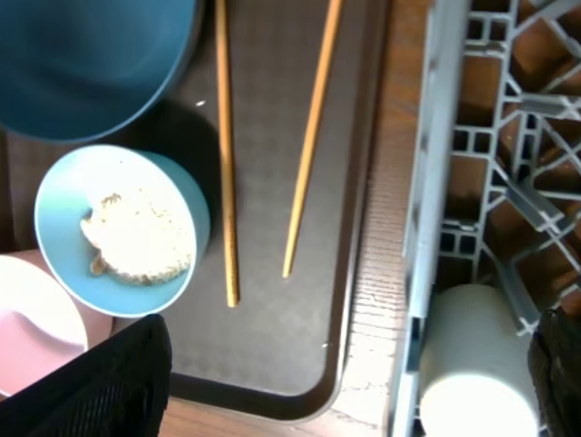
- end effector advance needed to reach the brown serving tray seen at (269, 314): 195 millimeters.
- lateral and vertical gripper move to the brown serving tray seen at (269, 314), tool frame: Left 58 millimeters, down 156 millimeters.
